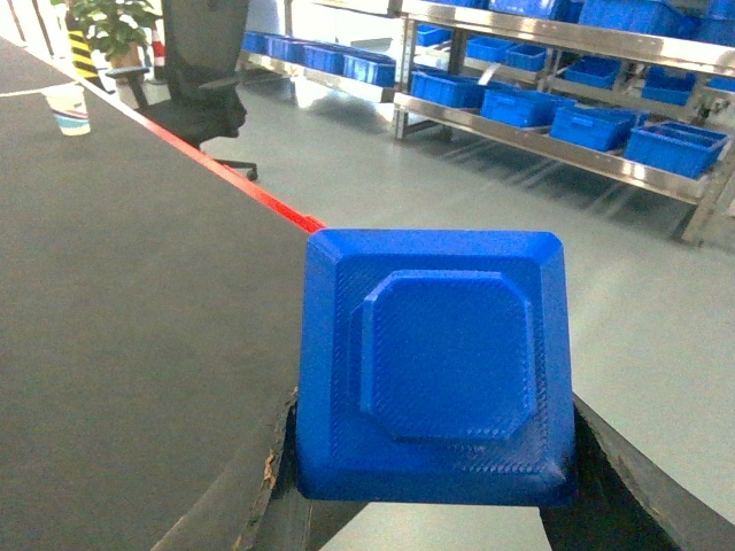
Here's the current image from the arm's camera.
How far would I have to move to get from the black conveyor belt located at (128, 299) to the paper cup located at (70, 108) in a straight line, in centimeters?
Around 64.9 centimeters.
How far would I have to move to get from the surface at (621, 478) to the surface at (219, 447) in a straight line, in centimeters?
Around 40.4 centimeters.
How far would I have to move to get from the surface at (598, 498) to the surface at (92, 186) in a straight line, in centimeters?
Around 94.5 centimeters.
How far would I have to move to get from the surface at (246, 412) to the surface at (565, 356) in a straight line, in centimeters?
Around 41.0 centimeters.
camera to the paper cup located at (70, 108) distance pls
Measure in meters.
About 0.966 meters.
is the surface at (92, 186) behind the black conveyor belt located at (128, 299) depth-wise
yes
